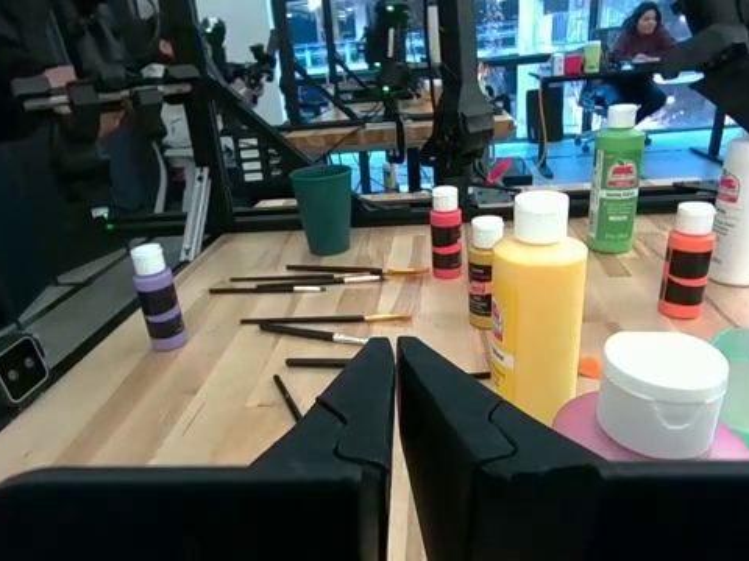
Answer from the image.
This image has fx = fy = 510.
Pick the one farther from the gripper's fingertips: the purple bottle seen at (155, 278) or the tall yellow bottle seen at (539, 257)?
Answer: purple bottle
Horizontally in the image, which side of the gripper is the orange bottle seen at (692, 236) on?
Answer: right
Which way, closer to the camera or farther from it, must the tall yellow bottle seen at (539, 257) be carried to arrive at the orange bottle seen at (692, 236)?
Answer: farther
